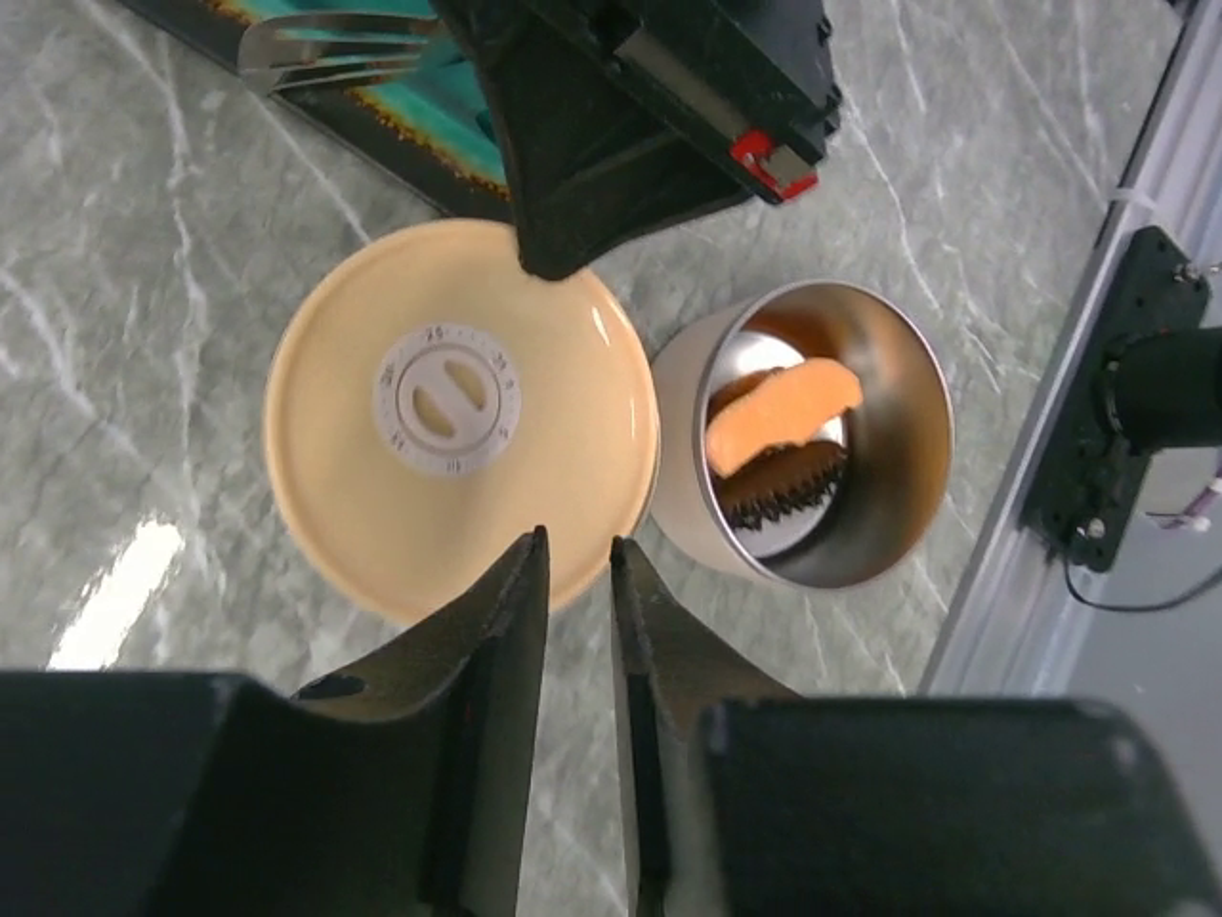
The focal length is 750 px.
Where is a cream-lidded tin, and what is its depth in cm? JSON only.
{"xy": [459, 411], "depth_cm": 21.7}
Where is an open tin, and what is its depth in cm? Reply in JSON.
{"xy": [917, 411], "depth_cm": 30.3}
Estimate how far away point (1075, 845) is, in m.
0.029
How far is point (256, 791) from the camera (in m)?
0.035
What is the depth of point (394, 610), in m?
0.200
